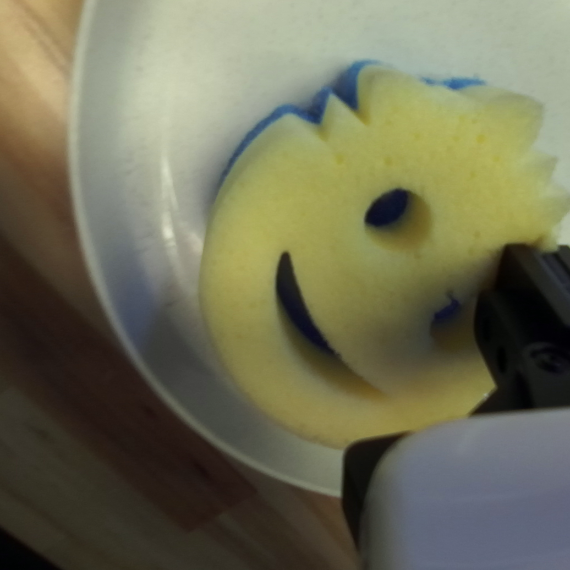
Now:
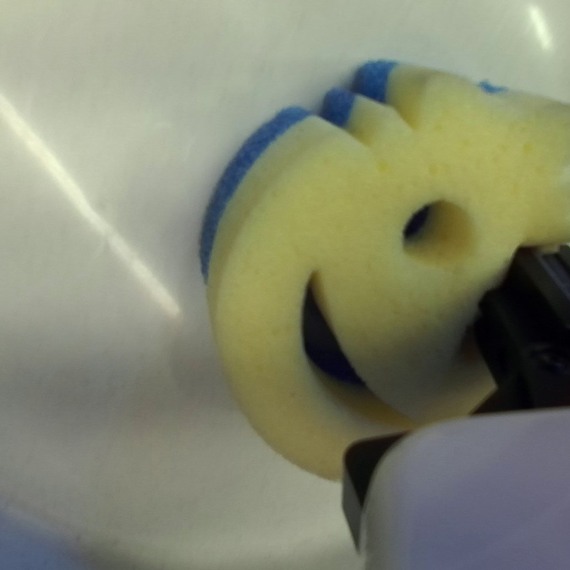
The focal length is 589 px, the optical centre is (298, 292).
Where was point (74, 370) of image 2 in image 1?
hidden
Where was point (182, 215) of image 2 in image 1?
hidden
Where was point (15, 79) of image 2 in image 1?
[307, 6]
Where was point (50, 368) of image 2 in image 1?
hidden
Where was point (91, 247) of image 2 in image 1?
hidden
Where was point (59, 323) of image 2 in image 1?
hidden
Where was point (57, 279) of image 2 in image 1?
hidden
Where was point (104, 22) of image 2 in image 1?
out of view
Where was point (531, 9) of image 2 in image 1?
out of view
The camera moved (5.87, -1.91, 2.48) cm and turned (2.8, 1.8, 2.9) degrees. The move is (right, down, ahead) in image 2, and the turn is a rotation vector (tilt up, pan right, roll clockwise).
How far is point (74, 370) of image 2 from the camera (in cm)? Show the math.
Same point in image 1: hidden, so can't triangulate
Depth by eye ≈ 16.7 cm
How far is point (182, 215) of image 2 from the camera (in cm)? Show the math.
Same point in image 1: hidden, so can't triangulate
Depth by eye ≈ 15.7 cm
